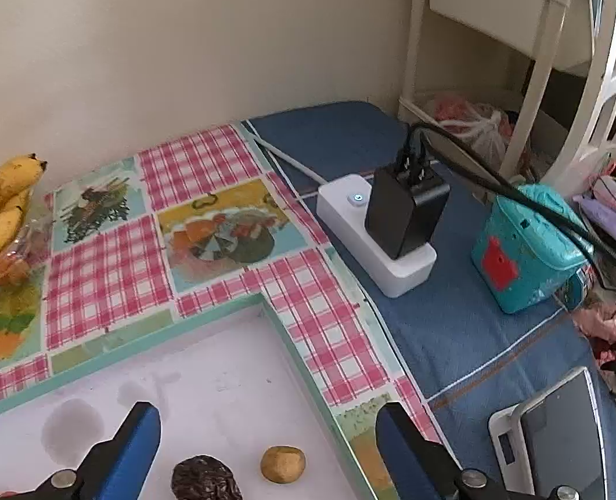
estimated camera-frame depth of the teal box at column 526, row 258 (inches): 9.3
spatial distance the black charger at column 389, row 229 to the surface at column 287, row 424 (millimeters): 154
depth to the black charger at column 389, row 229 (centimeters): 25.7
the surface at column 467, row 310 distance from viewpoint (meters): 0.276
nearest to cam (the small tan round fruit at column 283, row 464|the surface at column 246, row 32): small tan round fruit at column 283, row 464
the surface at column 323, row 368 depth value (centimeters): 24.1
